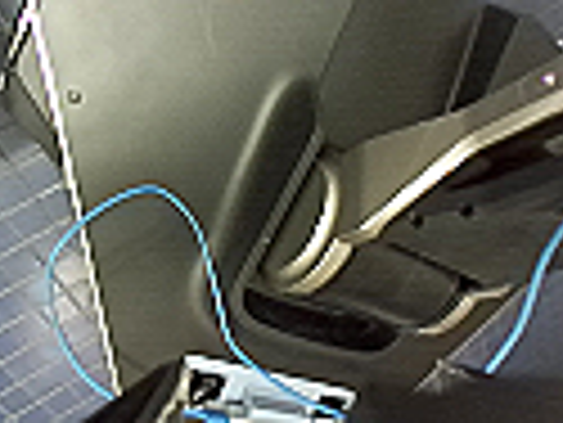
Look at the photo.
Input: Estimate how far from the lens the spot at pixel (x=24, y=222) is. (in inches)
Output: roughly 22.7 inches
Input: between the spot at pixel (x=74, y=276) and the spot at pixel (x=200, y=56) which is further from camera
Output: the spot at pixel (x=74, y=276)
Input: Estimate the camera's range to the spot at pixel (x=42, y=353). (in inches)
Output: roughly 25.3 inches
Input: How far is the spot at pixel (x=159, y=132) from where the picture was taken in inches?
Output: roughly 12.5 inches
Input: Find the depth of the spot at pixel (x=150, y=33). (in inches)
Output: roughly 11.9 inches
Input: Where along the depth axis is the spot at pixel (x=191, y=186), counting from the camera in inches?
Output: roughly 13.2 inches
